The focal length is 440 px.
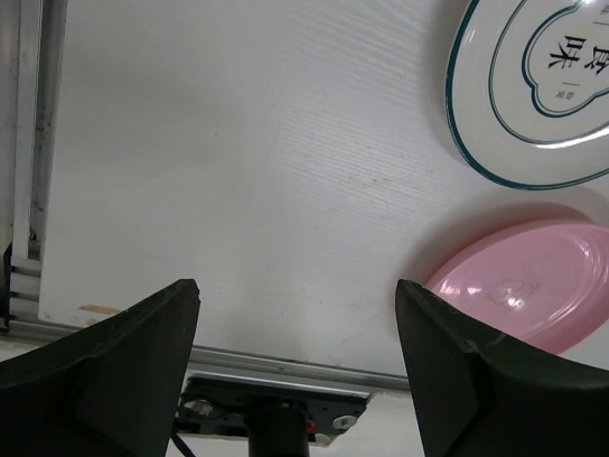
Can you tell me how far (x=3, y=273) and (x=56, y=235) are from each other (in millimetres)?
107

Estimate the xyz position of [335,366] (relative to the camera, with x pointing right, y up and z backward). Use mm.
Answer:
(32, -141, -443)

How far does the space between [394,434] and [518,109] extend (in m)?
0.437

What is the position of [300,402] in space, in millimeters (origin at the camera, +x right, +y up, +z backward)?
(-4, -188, -468)

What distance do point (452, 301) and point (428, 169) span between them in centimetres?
15.0

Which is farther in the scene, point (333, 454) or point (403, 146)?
point (333, 454)

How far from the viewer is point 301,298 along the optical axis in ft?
1.216

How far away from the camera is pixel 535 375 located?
6.5 centimetres

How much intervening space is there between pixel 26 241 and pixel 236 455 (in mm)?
368

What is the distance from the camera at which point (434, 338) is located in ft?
0.322

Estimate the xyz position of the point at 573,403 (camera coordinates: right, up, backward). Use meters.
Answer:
(0.029, -0.019, -0.046)

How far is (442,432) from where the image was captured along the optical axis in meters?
0.094

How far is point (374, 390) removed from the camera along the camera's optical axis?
0.476 meters

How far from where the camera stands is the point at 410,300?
0.404 ft

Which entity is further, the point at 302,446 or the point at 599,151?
the point at 302,446

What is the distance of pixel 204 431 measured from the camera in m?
0.484

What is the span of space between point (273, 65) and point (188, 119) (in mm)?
59

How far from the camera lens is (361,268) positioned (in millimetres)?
356

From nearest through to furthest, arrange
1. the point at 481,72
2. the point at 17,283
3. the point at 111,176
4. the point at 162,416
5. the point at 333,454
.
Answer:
the point at 162,416 → the point at 481,72 → the point at 111,176 → the point at 17,283 → the point at 333,454

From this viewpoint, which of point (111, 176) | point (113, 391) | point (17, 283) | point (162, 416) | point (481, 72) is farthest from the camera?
point (17, 283)

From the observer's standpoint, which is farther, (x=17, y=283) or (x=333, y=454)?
(x=333, y=454)

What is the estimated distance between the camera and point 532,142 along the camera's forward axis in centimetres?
29.1

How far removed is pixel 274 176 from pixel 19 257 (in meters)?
0.207
